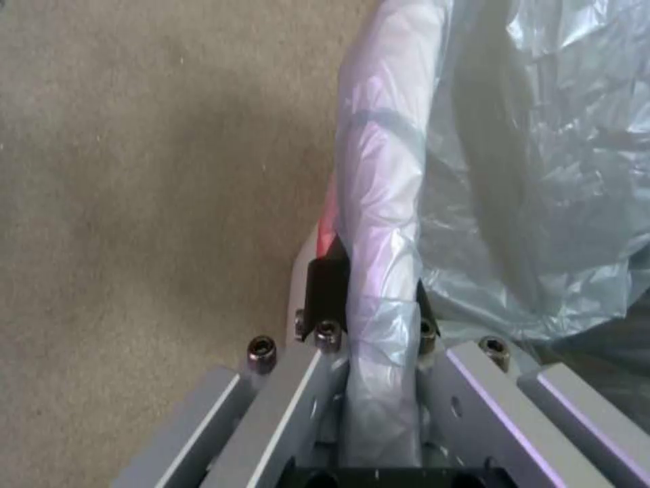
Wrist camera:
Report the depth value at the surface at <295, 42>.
0.360 m

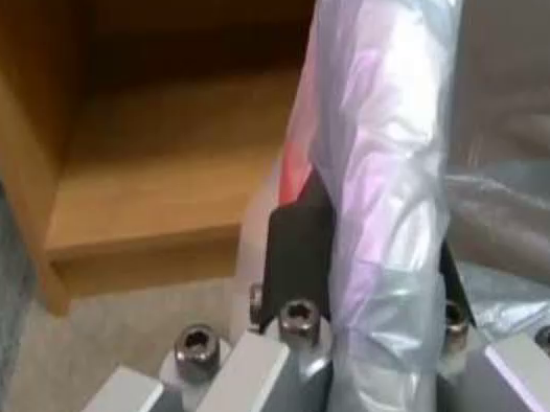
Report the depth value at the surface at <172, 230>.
0.480 m

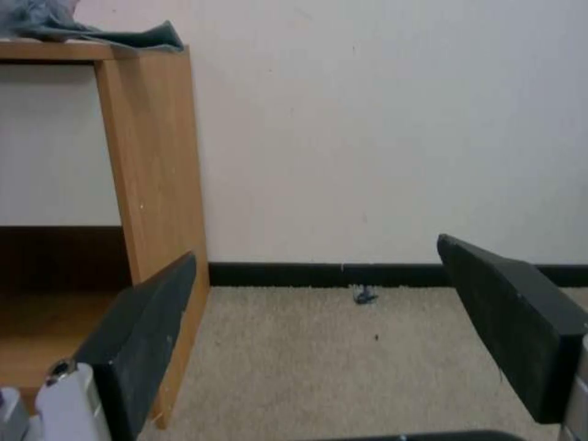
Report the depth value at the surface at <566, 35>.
0.670 m

